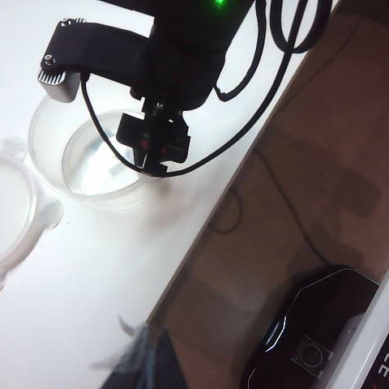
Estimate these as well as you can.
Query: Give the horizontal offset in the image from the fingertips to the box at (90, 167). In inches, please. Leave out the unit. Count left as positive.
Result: 4.8
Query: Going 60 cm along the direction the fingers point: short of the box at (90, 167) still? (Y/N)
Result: N
